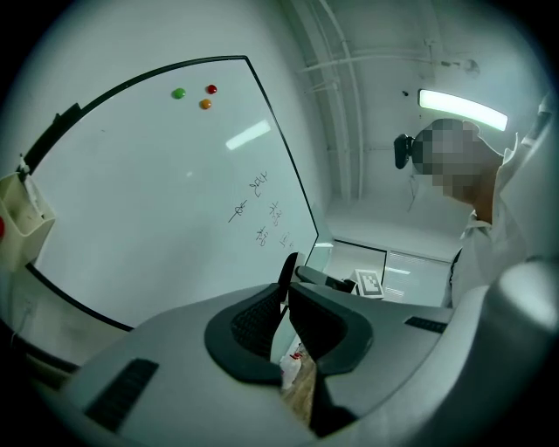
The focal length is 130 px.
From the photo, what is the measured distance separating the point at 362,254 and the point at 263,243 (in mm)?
2167

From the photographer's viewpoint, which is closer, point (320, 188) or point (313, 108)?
point (313, 108)

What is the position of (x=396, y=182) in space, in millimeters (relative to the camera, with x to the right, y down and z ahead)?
(2222, -744, 1989)

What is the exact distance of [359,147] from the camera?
5.821 ft

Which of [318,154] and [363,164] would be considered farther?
[363,164]

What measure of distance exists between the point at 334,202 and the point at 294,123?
77.48 inches

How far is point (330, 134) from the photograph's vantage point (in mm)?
1930

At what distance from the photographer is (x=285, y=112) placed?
1045 millimetres

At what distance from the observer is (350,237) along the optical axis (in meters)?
2.227

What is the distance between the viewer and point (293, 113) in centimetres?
115.4

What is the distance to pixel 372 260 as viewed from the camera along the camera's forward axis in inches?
75.46

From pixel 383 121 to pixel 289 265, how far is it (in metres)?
2.466

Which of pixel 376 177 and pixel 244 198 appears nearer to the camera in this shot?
pixel 244 198

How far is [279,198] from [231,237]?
0.928ft

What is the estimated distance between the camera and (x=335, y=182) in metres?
2.663

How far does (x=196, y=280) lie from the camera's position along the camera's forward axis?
33.1cm

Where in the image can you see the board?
[157, 193]

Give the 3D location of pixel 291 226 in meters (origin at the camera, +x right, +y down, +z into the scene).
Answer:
(0.058, 0.027, 0.720)
